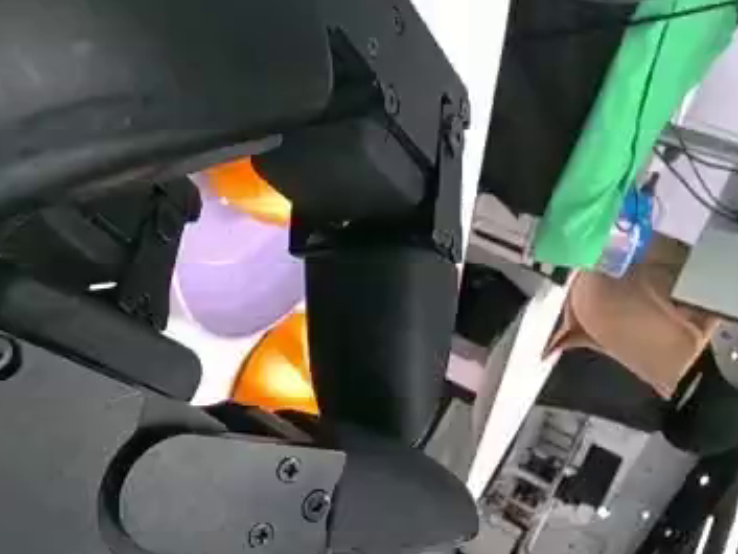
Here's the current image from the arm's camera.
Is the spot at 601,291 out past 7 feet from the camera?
no
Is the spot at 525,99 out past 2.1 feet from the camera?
yes
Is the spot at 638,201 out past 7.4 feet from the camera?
no
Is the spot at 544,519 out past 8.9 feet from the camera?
yes
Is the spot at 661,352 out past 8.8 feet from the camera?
no
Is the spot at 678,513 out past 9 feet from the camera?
yes
